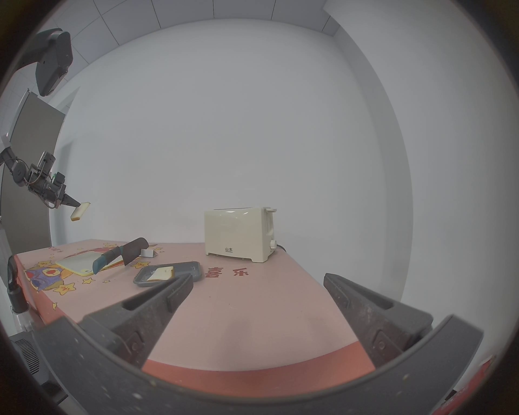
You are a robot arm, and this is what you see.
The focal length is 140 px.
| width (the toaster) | 5.9 in |
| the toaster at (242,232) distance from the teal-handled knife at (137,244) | 15.1 in |
